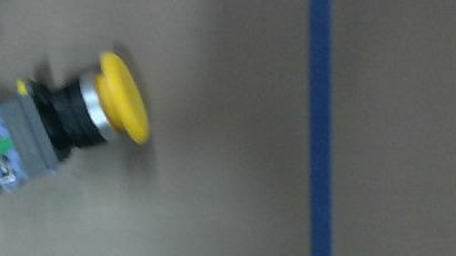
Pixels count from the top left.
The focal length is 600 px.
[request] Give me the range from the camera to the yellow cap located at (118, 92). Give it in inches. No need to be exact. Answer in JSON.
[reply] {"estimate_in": 10}
